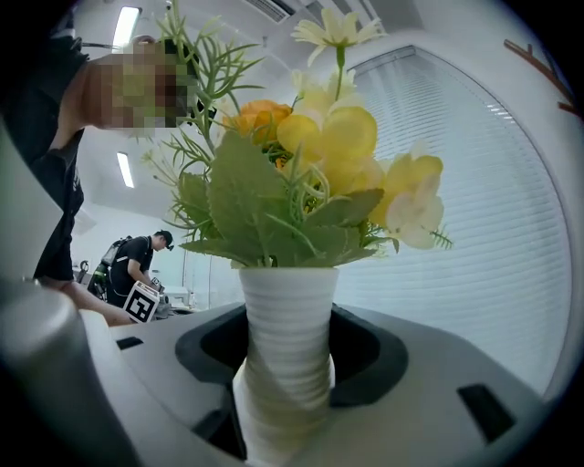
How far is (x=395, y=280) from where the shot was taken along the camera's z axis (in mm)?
303

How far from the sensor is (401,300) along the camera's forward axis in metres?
0.280

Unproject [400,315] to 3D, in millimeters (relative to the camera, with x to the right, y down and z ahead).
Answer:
(280, 217, 274)

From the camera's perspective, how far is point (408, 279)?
282mm

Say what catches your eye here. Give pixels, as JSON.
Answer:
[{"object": "person", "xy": [138, 265]}, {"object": "flowers", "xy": [311, 173]}, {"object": "ribbed vase", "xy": [284, 300]}]

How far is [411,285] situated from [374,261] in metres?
0.117

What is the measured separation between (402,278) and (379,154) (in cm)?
38.4

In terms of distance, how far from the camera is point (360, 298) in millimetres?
357

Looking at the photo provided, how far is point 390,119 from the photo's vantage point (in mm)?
344

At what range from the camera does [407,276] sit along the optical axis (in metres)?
0.284

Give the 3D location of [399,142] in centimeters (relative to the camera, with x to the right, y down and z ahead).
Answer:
(33.7, -28.5, 32.7)

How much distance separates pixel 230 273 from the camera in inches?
38.14

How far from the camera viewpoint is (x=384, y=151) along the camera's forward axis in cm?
36.0
